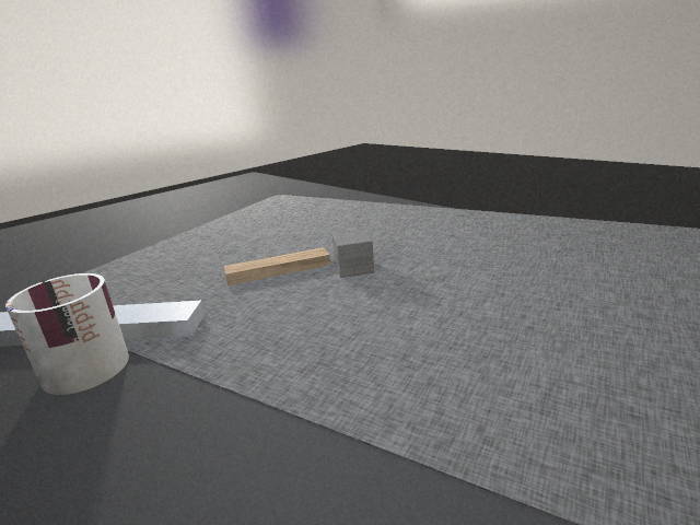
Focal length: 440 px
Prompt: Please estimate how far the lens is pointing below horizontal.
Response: 23°

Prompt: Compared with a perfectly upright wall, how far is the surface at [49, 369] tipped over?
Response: 1°

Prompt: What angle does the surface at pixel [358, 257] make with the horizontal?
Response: 90°

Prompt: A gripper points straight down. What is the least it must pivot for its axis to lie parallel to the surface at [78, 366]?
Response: 0°

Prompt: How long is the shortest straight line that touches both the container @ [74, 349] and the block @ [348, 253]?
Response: 20.1 cm

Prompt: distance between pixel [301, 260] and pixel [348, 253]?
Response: 5.8 cm

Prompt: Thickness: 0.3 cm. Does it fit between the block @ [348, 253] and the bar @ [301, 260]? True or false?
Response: true

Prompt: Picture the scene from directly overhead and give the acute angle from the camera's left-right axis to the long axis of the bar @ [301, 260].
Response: 18°

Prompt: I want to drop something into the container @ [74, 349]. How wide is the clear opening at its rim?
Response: 5.4 cm

